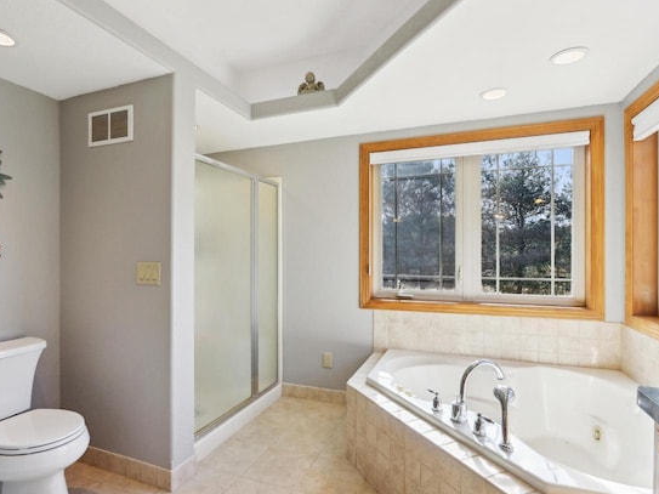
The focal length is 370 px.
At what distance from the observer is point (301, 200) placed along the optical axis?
3101 mm

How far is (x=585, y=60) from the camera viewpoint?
1.84m

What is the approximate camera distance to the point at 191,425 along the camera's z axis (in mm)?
2038

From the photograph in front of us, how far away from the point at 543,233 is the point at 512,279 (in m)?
0.38

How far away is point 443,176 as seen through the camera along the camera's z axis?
2883mm

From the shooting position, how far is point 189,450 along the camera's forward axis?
2.02m

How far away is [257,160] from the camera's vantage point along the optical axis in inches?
127

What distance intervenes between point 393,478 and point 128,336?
154 centimetres

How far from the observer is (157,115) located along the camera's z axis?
1925mm

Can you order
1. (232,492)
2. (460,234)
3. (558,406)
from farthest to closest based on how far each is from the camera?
(460,234)
(558,406)
(232,492)

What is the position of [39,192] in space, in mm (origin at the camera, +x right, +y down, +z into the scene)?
(-1672, -315, 2097)

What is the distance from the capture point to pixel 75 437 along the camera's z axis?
1595mm

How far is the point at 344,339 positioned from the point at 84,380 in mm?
1763

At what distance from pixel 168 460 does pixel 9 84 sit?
2178 millimetres

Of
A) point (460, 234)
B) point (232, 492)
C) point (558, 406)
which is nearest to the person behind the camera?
point (232, 492)

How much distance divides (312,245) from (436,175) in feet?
3.67

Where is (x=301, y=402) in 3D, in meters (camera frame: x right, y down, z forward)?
(-0.23, 1.26, 3.02)

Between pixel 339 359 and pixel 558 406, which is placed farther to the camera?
pixel 339 359

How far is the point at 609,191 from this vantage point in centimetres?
242

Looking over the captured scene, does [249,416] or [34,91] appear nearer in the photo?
[34,91]

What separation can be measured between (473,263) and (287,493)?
1.94 meters

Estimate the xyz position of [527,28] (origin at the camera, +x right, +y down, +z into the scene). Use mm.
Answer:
(808, -894, 1556)

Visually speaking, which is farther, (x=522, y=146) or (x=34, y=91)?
(x=522, y=146)
